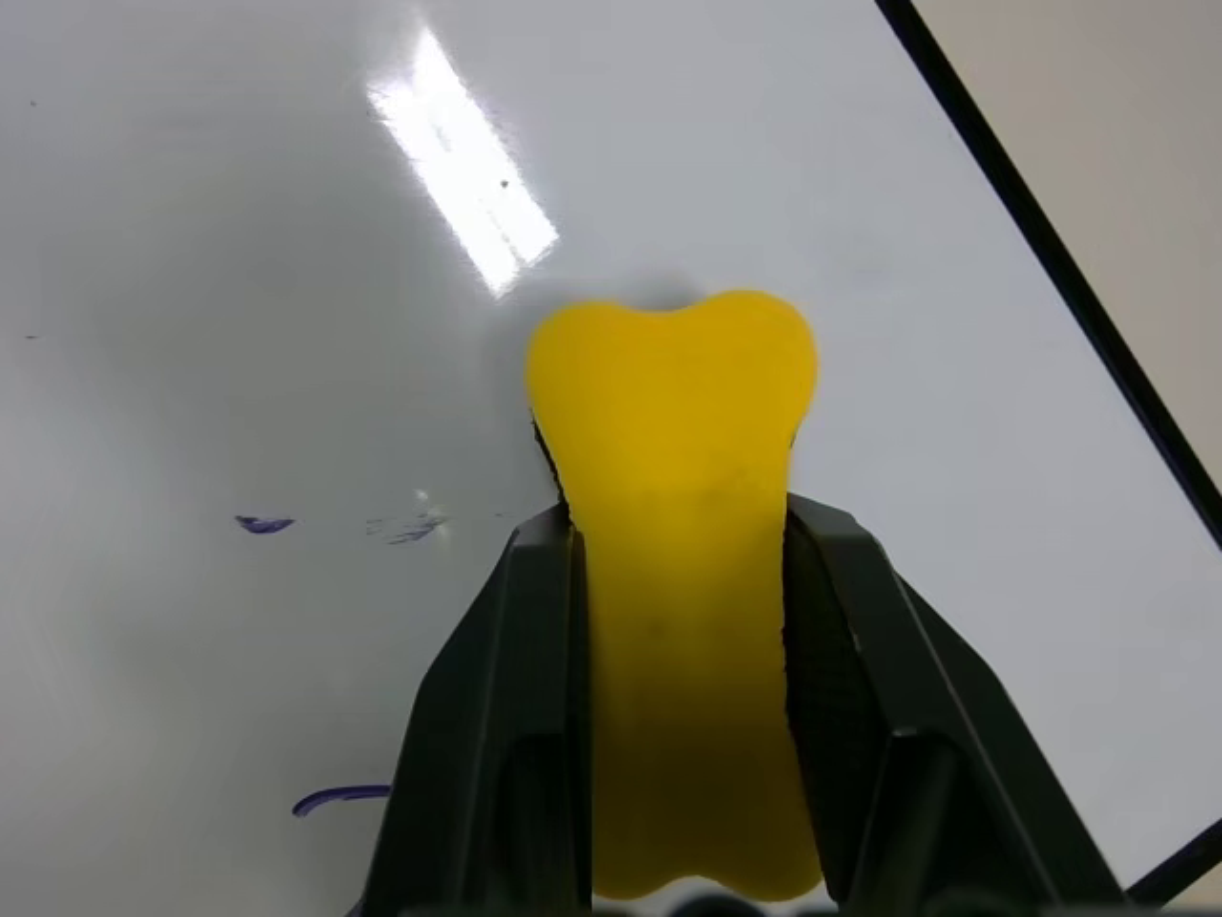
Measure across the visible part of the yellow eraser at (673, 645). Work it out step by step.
True size ≈ 6.3 cm
Edge pixels: (671, 312), (675, 878)
Size in the image = √((675 − 671)² + (878 − 312)²) = 566 px
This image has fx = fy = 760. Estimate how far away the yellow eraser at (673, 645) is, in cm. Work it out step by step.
Depth = focal length × true size / size in the image = 760 × 6.3 / 566 = 8.5 cm
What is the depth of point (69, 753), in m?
0.094
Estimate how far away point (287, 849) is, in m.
0.097
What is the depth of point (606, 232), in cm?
10.1
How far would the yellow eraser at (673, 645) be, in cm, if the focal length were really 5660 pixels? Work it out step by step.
Depth = focal length × true size / size in the image = 5660 × 6.3 / 566 = 63.0 cm
